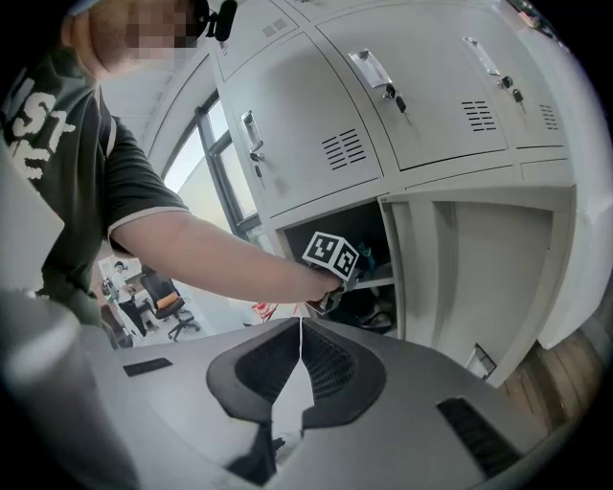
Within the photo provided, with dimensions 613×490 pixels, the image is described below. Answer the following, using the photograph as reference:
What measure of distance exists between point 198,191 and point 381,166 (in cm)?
203.3

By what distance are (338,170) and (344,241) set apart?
0.137 metres

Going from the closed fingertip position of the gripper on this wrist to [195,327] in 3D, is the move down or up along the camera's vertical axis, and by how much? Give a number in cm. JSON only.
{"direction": "down", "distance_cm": 117.7}

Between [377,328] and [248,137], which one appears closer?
[248,137]

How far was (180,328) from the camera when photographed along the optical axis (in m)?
1.600

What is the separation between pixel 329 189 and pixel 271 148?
0.163m

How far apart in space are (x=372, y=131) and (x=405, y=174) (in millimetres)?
98

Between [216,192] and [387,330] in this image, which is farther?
[216,192]

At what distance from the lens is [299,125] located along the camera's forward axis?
0.816 feet

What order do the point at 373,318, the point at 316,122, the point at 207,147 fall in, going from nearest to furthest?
the point at 316,122, the point at 373,318, the point at 207,147

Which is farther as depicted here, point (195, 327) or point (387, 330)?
point (195, 327)

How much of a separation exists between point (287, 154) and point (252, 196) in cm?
14.0

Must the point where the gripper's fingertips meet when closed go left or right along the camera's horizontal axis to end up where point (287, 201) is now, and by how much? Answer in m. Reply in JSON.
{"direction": "left", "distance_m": 0.029}

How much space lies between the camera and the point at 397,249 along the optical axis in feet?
0.855

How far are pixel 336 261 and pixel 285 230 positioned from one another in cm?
17.4

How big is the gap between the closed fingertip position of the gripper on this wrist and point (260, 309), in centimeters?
90.2

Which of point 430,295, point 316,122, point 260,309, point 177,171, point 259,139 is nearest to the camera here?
point 430,295

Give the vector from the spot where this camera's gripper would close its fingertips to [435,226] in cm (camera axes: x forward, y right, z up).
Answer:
(1.1, 14.1, 7.3)

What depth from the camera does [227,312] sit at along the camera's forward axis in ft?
3.644

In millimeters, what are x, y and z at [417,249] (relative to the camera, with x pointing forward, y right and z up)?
(173, 159, -6)

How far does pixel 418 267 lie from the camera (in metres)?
0.186

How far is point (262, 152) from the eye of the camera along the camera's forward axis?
0.299 metres

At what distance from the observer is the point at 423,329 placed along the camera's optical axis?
18.8 centimetres

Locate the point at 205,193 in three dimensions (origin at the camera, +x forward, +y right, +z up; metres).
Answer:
(1.480, -1.171, 0.616)

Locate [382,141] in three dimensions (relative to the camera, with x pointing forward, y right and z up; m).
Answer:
(0.206, 0.140, 0.185)

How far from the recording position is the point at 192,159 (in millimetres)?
1415

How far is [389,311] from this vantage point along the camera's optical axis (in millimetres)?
450
